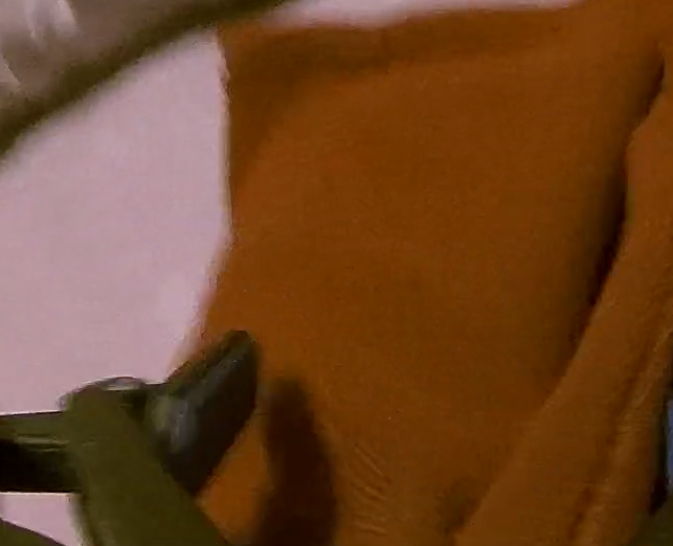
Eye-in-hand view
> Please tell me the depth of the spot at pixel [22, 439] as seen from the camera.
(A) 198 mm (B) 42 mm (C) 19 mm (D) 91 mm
(D) 91 mm
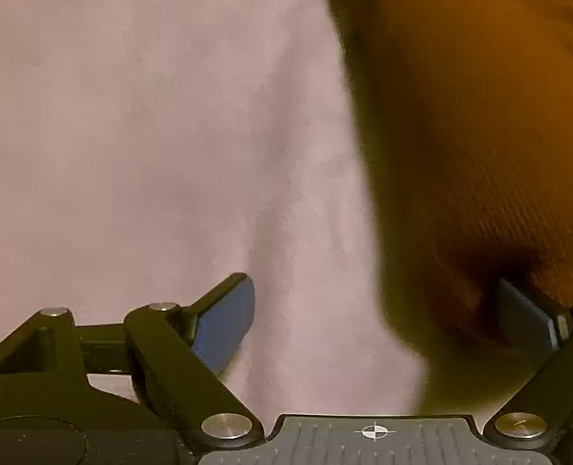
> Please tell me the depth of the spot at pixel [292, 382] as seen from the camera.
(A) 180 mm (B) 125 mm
(A) 180 mm
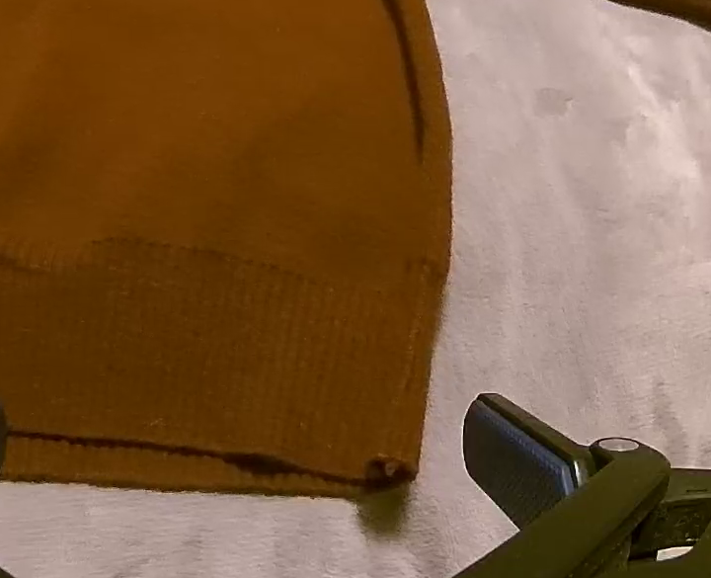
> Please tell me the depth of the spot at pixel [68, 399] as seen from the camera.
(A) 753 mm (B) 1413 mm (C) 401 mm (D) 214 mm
(D) 214 mm
